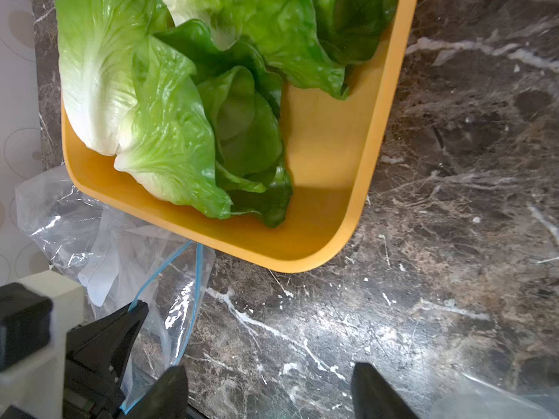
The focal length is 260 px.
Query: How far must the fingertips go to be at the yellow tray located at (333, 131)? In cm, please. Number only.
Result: 18.3
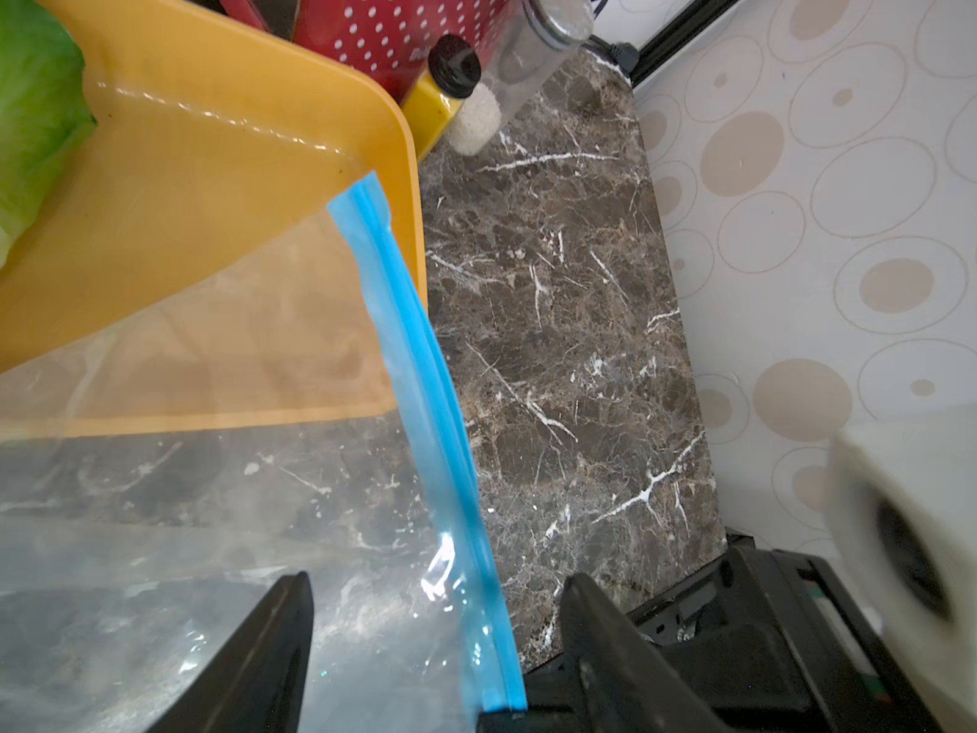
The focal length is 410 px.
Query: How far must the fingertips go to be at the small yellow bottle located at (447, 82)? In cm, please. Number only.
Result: 34.7
